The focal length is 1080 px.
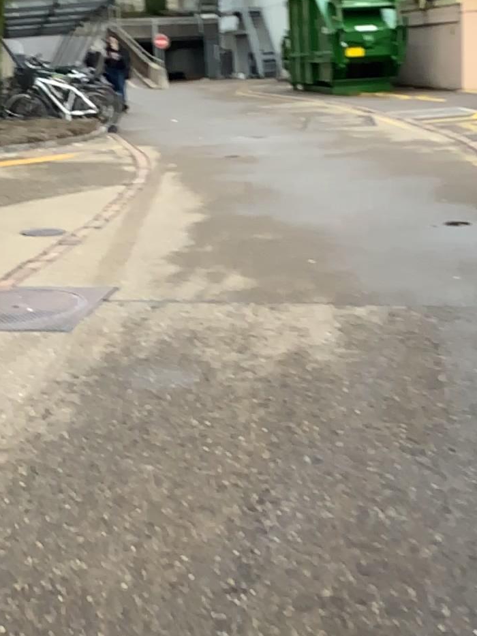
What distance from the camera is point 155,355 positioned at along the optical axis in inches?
179

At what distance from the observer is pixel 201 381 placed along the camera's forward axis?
4241mm

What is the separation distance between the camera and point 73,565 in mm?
2895

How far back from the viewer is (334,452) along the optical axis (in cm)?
355

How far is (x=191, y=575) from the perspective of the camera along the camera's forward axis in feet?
9.24

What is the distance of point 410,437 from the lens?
3655 millimetres

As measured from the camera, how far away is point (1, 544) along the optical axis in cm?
303
